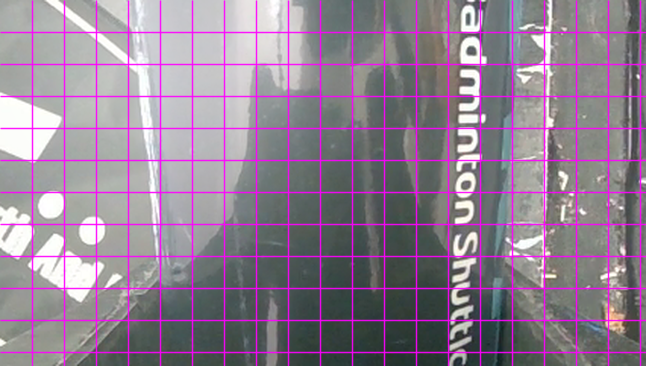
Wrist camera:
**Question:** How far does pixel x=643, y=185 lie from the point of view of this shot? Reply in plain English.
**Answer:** It's about 0.273 meters away.

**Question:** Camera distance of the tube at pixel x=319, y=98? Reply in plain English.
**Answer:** The tube at pixel x=319, y=98 sits about 0.092 meters away.

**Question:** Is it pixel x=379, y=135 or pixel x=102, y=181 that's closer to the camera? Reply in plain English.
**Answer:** It's pixel x=379, y=135.

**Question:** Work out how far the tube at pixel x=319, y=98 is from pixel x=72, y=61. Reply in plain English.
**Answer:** Best guess: 0.270 meters.

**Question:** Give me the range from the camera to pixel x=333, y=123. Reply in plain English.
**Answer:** Looks like 0.093 meters.

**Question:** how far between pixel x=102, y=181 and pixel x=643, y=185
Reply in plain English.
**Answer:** It comes to 0.239 meters.

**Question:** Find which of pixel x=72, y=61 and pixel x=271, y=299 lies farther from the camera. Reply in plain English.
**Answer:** Pixel x=72, y=61 is the farther one.

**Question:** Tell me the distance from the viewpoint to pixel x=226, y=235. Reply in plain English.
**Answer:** About 0.101 meters.

